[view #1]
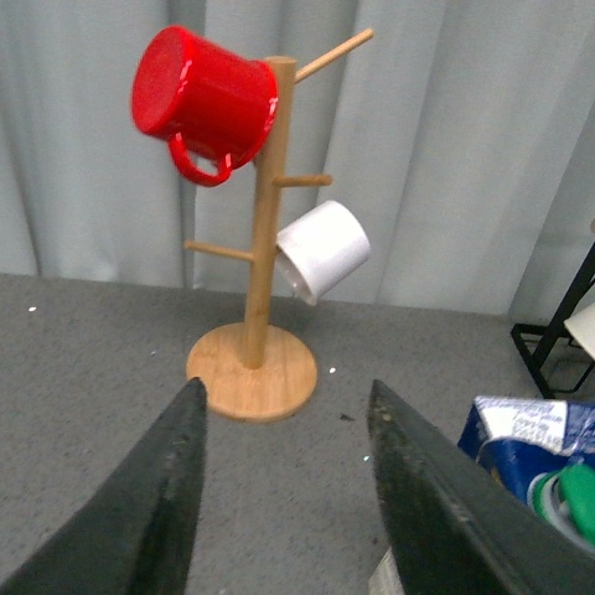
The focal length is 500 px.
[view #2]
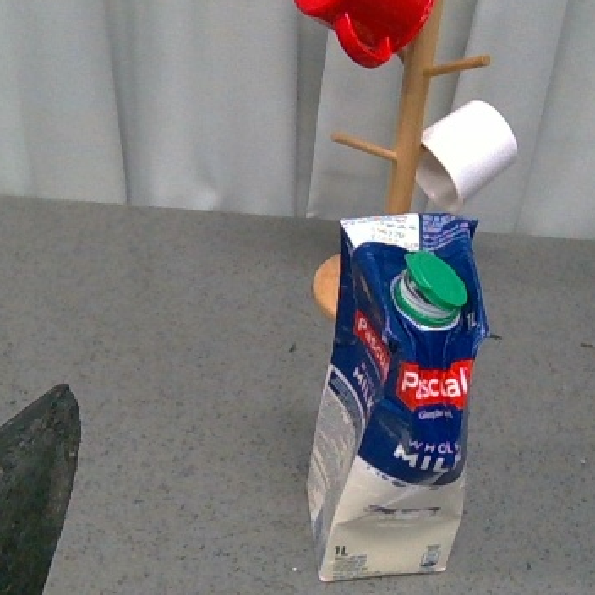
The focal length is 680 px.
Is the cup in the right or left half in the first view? left
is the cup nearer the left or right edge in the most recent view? right
